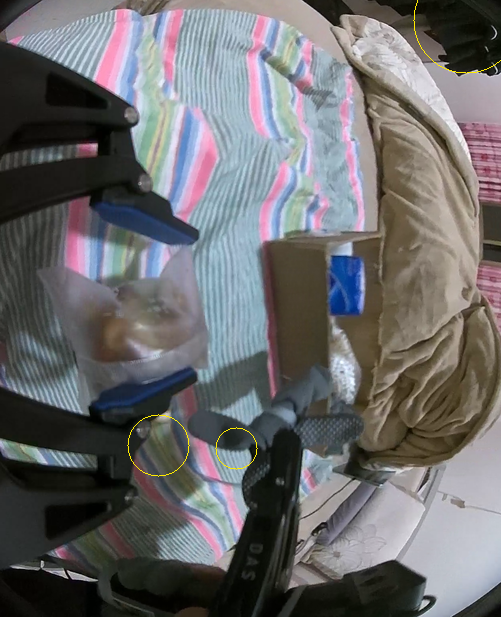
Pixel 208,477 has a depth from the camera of twenty-three centimetres.
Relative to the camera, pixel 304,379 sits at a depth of eighteen centimetres.
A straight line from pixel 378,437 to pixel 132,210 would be seventy-one centimetres long.
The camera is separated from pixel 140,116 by nine centimetres.
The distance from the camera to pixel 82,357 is nine centimetres.
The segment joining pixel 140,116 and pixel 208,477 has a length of thirty-two centimetres.
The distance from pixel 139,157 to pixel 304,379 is nineteen centimetres.
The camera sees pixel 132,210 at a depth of seven centimetres.
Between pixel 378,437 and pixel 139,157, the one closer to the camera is pixel 139,157.
